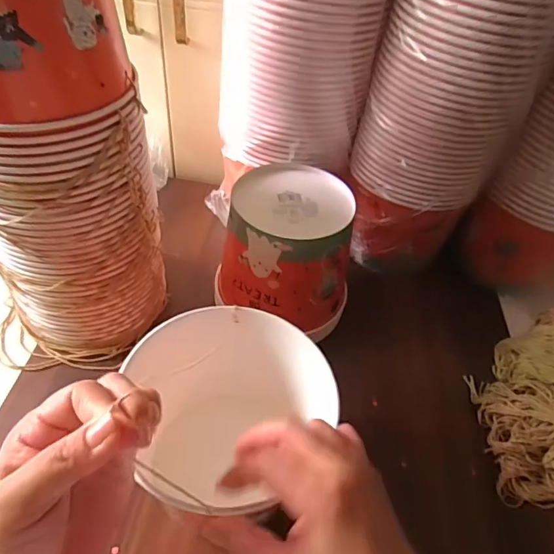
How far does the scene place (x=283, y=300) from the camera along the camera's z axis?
0.467 m

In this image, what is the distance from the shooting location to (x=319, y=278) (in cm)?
46.7

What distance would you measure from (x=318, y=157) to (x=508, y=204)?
22.8cm

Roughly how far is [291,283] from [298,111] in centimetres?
18.4

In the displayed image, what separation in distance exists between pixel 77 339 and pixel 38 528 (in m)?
0.313

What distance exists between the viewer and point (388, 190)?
0.511 m

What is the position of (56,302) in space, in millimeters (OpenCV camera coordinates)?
(-219, 25, 437)

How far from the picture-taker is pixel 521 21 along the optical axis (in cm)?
35.3

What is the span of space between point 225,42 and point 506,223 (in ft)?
1.265

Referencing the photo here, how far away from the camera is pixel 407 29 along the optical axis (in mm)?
404

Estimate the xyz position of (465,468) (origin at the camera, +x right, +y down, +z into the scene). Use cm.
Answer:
(18.6, 18.9, 43.7)

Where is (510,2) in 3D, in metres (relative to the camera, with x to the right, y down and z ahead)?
(0.184, -0.217, 0.347)

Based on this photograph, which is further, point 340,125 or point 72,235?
point 340,125

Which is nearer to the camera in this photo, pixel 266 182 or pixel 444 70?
pixel 444 70

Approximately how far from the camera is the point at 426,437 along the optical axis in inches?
17.69

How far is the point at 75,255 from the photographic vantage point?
15.93 inches

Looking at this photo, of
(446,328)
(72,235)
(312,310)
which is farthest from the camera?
(446,328)

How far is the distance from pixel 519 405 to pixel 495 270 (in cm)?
17.9

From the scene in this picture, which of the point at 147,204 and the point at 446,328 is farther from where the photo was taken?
the point at 446,328

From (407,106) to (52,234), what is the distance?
35.7 cm

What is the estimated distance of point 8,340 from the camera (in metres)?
0.498

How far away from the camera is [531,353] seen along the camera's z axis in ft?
1.586

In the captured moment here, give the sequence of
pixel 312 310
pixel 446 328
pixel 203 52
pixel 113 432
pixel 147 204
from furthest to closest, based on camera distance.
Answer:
pixel 203 52 → pixel 446 328 → pixel 312 310 → pixel 147 204 → pixel 113 432
